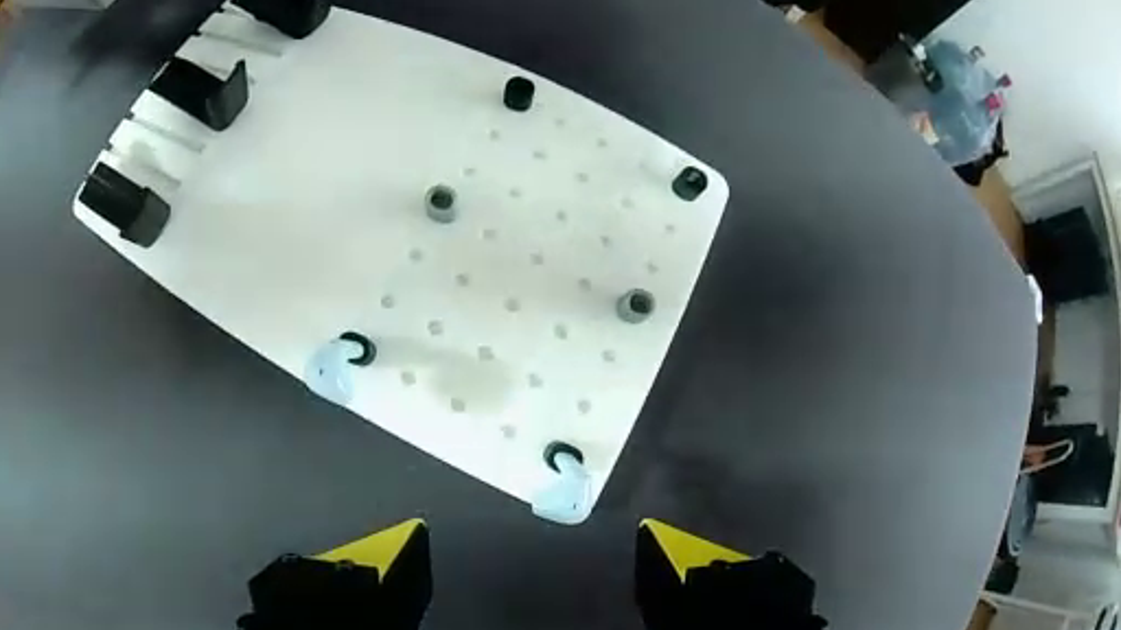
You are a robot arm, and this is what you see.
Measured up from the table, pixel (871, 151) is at 0.000 m.
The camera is 0.170 m above the table.
